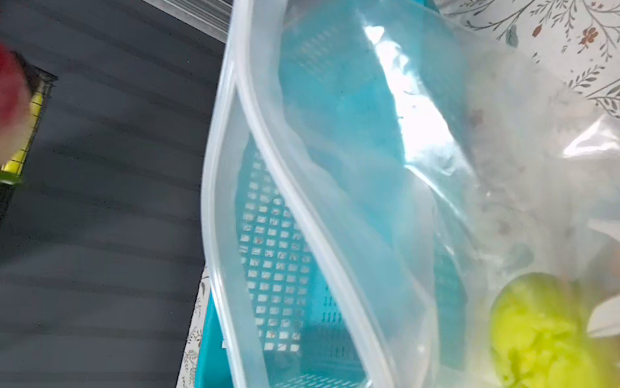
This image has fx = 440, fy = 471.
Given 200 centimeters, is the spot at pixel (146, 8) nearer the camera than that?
Yes.
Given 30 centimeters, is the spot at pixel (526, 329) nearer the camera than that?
Yes.
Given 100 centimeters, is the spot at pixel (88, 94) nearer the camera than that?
Yes.
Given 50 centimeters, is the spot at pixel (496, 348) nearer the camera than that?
Yes.
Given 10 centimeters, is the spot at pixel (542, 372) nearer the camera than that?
No.
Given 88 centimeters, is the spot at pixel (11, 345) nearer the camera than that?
Yes.
